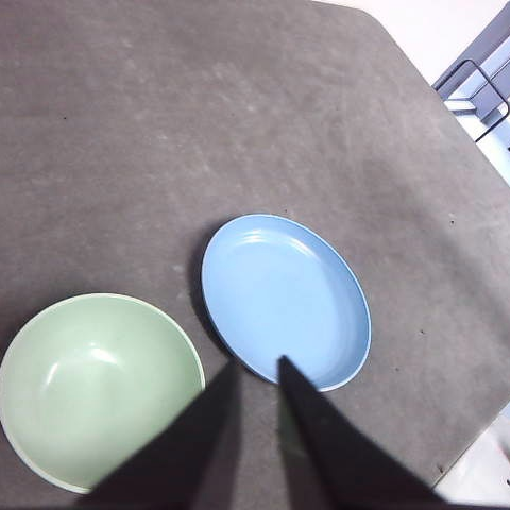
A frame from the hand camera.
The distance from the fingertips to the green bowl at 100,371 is 0.299 m.
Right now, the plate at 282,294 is 0.394 m from the gripper tips.
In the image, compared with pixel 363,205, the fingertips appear lower.
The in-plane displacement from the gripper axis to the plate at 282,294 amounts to 0.022 m to the right and 0.149 m down.
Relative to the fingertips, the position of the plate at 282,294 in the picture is higher.
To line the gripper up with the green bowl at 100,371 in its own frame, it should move 0.129 m to the left and 0.150 m down.
